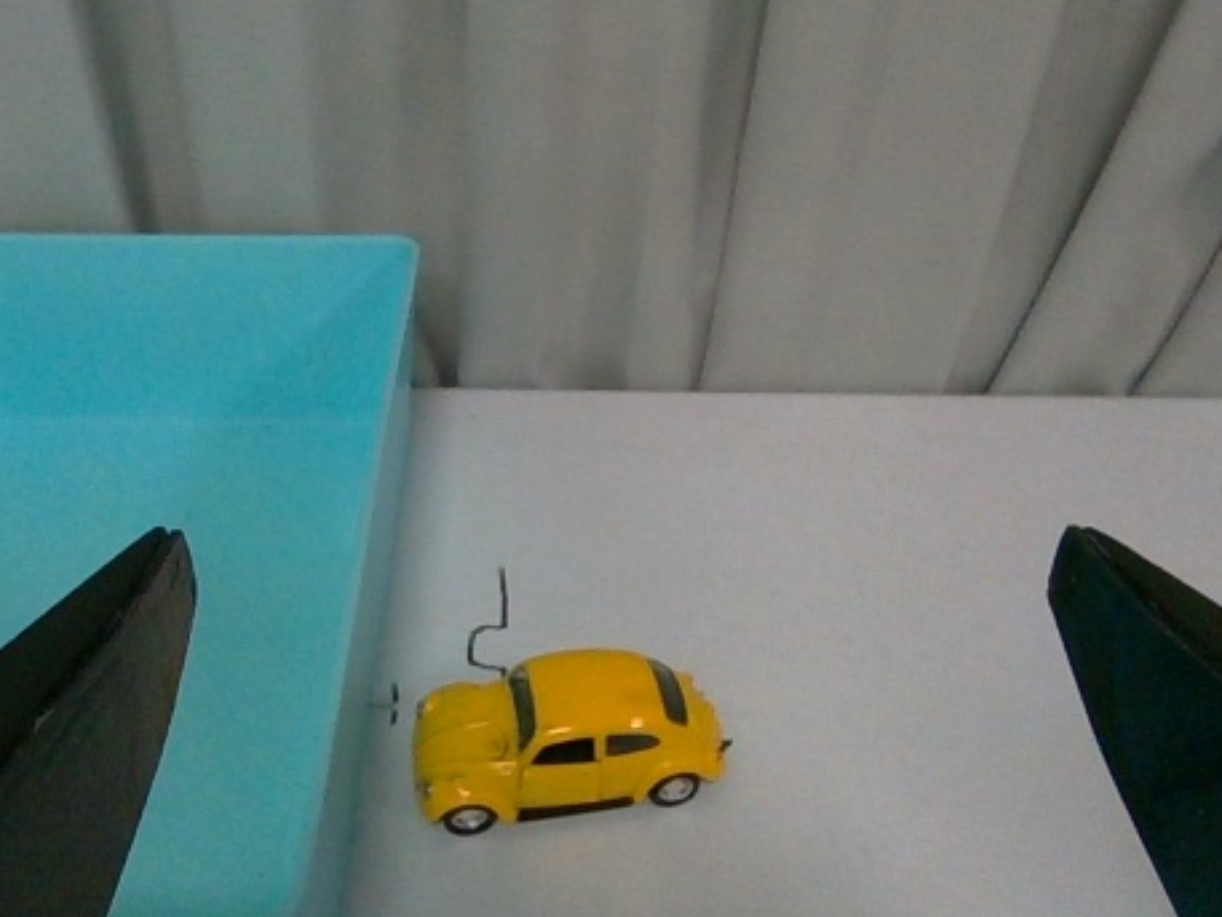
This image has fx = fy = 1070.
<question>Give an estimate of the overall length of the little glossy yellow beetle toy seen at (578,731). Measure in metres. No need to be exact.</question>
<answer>0.10 metres.</answer>
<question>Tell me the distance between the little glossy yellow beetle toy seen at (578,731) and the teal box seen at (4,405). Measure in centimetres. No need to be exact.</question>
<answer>34 centimetres.</answer>
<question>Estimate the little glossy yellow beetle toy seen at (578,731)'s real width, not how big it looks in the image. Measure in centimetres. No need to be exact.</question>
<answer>5 centimetres.</answer>
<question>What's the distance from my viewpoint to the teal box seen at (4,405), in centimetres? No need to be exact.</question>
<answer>53 centimetres.</answer>
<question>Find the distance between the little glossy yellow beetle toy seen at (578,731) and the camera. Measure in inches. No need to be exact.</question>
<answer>13 inches.</answer>
